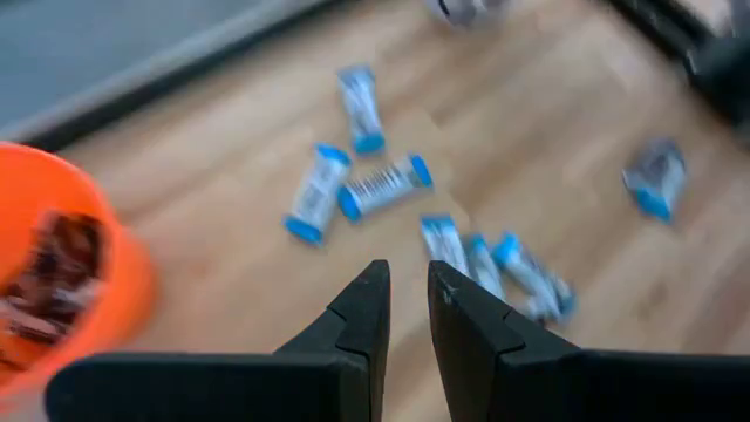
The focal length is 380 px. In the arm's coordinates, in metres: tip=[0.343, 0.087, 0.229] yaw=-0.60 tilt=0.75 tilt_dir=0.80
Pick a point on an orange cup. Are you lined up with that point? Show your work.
Orange cup: pixel (53, 276)
Going straight down, the gripper lands at: (348, 340)
Gap right in the image ≈ -0.222 m
Gap up in the image ≈ 0.039 m
Image right, in the arm's axes = (cos(yaw), sin(yaw)) = (cos(-0.60), sin(-0.60)) = (0.825, -0.565)
Image up, in the arm's axes = (-sin(yaw), cos(yaw)) = (0.565, 0.825)
Move = gap right × image right + gap up × image up = -0.222 × (0.825, -0.565) + 0.039 × (0.565, 0.825) = (-0.161, 0.158) m
New position = tip + move = (0.343, 0.087) + (-0.161, 0.158) = (0.182, 0.245) m
Length of the move = √((-0.161)² + 0.158²) = 0.226 m
Lined up (within 0.02 m)? 0.226 ≥ 0.02, so no
